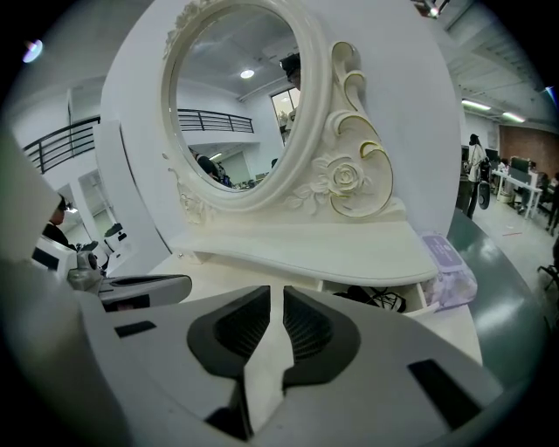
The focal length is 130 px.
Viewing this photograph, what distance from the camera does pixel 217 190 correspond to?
0.368 metres

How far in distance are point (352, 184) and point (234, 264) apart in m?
0.365

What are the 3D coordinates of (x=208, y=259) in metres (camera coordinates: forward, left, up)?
(0.430, 0.250, -0.135)

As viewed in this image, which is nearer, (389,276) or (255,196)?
(389,276)

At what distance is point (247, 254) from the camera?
248 millimetres

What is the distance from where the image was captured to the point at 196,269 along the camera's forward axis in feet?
1.291

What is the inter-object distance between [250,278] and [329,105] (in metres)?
0.388

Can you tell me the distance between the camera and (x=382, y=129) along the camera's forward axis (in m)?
0.157

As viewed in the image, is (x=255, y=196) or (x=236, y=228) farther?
(x=236, y=228)

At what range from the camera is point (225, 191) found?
367mm

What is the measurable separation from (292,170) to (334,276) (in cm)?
18.8

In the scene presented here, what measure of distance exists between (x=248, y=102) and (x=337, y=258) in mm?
5392

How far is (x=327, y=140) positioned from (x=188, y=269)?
0.548 meters

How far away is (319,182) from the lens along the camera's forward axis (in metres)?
0.236

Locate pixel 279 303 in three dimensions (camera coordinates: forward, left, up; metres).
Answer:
(0.227, -0.003, -0.155)

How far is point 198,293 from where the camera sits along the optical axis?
0.958 feet

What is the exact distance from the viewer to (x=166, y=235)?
2.919 ft

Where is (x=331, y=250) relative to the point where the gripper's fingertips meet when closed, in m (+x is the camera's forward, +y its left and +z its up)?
(0.092, -0.092, 0.008)

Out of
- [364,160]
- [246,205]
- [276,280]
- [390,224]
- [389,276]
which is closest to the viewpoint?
[389,276]

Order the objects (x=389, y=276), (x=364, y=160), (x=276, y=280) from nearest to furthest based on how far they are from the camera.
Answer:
(x=389, y=276), (x=364, y=160), (x=276, y=280)

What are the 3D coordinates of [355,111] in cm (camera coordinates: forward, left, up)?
(15.0, -11.9, 17.1)

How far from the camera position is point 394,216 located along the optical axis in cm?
19.9

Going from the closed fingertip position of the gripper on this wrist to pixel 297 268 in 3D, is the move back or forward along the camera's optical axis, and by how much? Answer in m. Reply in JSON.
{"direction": "forward", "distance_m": 0.081}

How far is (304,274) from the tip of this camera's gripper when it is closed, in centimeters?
9.1

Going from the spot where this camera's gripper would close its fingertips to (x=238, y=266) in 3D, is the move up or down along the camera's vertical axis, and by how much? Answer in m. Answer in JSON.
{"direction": "down", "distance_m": 0.076}

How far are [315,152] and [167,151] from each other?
1.624 feet

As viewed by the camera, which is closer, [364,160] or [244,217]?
[364,160]
